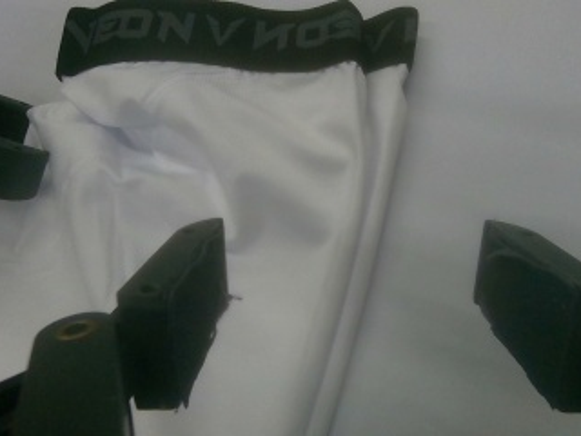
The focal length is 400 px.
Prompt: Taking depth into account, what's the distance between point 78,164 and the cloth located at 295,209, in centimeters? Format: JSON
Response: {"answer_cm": 10.8}

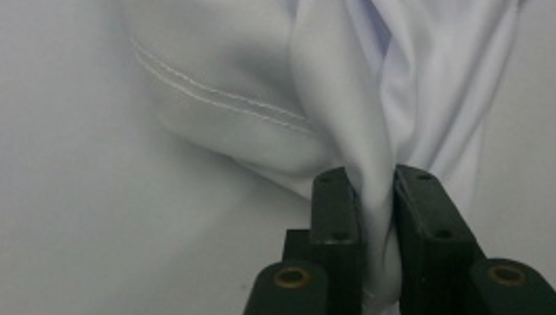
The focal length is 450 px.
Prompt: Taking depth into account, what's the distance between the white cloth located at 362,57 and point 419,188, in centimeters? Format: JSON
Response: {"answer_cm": 3.7}

